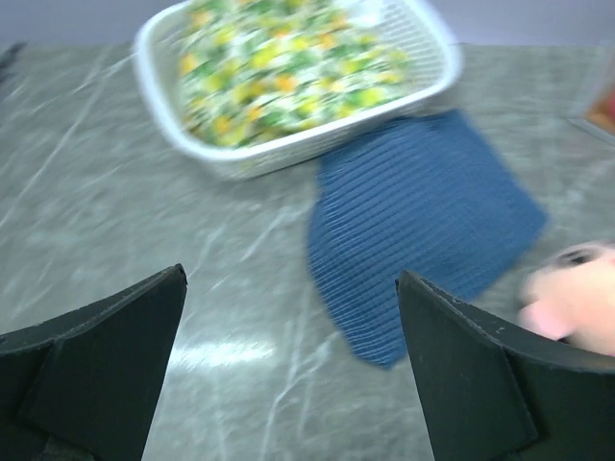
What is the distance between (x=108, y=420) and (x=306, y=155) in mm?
384

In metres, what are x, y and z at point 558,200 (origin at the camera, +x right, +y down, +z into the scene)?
(0.323, -0.042, 0.476)

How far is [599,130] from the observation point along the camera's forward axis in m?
0.518

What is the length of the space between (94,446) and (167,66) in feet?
1.536

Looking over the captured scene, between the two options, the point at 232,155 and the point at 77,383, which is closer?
the point at 77,383

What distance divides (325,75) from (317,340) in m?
0.301

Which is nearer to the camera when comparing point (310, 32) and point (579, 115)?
point (310, 32)

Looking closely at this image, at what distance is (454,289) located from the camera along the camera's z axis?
0.402 m

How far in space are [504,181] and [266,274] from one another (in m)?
0.307

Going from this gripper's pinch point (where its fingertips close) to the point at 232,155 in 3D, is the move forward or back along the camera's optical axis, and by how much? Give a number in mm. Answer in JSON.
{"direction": "forward", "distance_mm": 222}

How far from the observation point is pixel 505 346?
74 millimetres

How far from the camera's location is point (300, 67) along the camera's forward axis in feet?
1.410

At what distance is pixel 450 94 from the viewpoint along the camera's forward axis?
1.762 ft

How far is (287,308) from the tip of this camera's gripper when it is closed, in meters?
0.261

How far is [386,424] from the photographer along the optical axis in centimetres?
36.3

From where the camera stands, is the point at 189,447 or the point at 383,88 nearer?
the point at 189,447

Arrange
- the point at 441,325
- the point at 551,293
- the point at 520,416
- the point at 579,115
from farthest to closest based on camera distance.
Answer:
the point at 579,115 > the point at 551,293 > the point at 441,325 > the point at 520,416

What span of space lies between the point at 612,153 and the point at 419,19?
32.3 cm

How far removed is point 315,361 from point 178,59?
0.398m

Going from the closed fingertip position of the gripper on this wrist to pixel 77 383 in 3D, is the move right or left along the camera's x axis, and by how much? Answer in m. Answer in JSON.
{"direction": "left", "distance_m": 0.043}

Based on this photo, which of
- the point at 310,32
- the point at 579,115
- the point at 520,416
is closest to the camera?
the point at 520,416

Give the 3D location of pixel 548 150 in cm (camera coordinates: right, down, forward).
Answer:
(33.0, -11.3, 50.7)

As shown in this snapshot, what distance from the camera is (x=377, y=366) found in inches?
15.08

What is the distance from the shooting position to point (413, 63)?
502mm

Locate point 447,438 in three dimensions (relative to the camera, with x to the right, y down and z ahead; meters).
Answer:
(0.037, 0.053, 0.096)

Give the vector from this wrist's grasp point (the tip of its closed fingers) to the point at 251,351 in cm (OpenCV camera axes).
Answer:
(-5.0, 10.3, 23.3)

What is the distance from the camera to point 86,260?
0.409 meters
